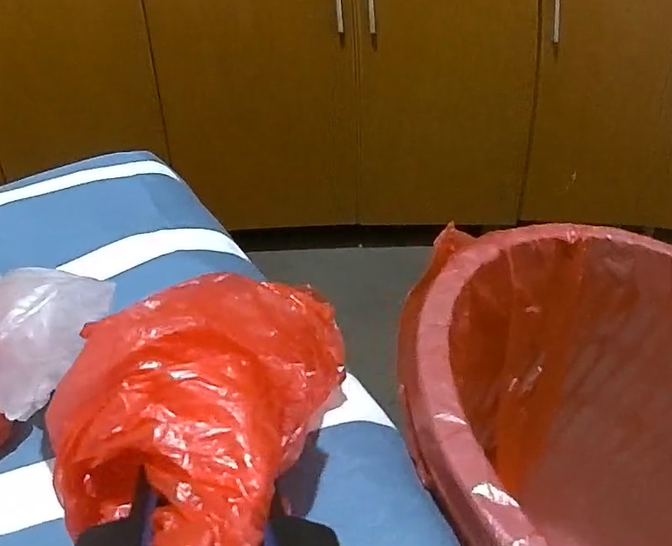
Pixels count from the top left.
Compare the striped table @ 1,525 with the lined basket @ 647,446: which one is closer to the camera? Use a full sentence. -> The striped table @ 1,525 and the lined basket @ 647,446 differ in depth, and the closer of them is the striped table.
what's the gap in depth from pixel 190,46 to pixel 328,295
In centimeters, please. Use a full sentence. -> The depth offset of pixel 328,295 relative to pixel 190,46 is 17.2 centimetres.
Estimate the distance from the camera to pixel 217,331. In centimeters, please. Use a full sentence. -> Looking through the camera, pixel 217,331 is about 12.7 centimetres away.
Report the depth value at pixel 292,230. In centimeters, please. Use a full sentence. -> Pixel 292,230 has a depth from the camera of 127.2 centimetres.
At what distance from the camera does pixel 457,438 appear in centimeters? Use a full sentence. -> Pixel 457,438 is at a depth of 18.2 centimetres.
